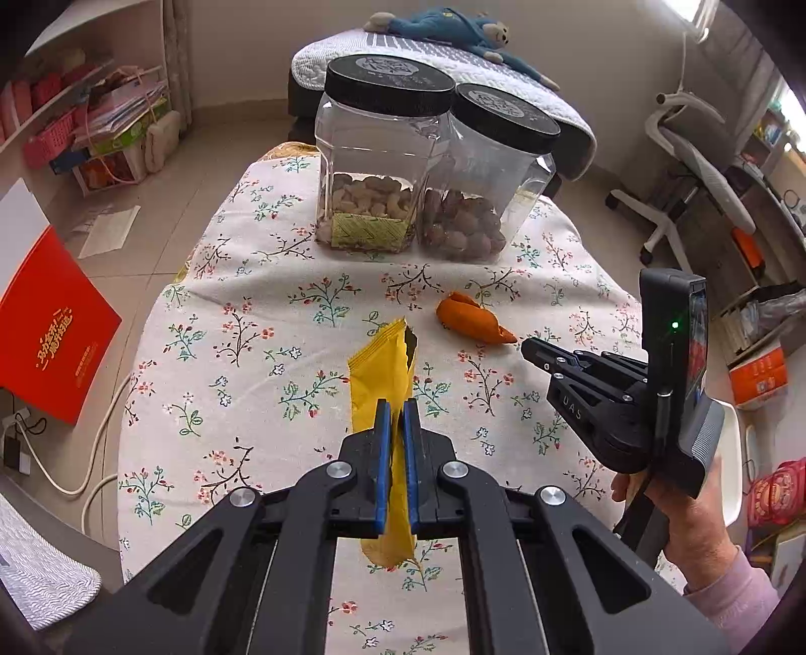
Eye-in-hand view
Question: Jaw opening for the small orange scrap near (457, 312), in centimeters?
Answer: 2.6

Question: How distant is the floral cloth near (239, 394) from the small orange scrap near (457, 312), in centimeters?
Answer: 18.0

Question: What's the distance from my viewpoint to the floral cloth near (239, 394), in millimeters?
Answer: 200

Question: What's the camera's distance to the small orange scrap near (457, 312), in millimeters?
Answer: 248

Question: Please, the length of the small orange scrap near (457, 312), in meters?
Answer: 0.067

